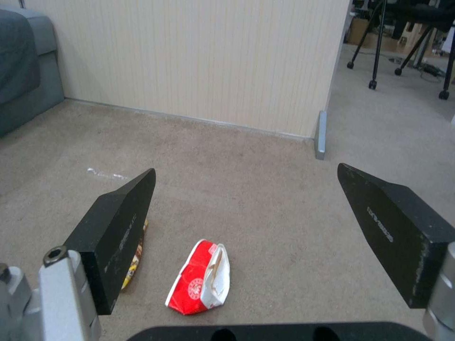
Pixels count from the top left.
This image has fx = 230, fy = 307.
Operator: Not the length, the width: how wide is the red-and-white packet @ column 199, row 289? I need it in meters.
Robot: 0.112
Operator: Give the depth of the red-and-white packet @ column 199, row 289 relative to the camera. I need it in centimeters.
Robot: 48.5
